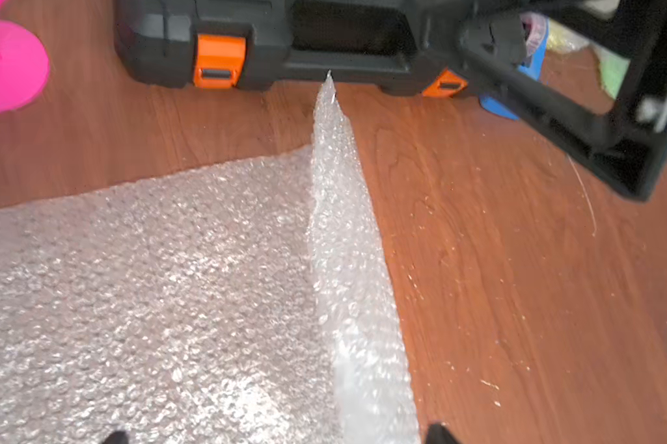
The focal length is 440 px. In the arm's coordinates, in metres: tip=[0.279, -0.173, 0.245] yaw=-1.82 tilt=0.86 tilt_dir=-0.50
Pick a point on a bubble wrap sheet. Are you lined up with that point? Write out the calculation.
Bubble wrap sheet: pixel (181, 308)
Spot straight below the gripper: (192, 388)
Gap right in the picture ≈ -0.012 m
Gap up in the picture ≈ 0.050 m
Picture right, in the arm's axes = (cos(yaw), sin(yaw)) = (cos(-1.82), sin(-1.82)) = (-0.247, -0.969)
Picture up, in the arm's axes = (-sin(yaw), cos(yaw)) = (0.969, -0.247)
Move = gap right · picture right + gap up · picture up = -0.012 · (-0.247, -0.969) + 0.050 · (0.969, -0.247) = (0.051, -0.001) m
Goal = tip + move = (0.279, -0.173) + (0.051, -0.001) = (0.330, -0.174) m
Distance to move = √(0.051² + (-0.001)²) = 0.051 m
Lined up (within 0.02 m)? 0.051 ≥ 0.02, so no
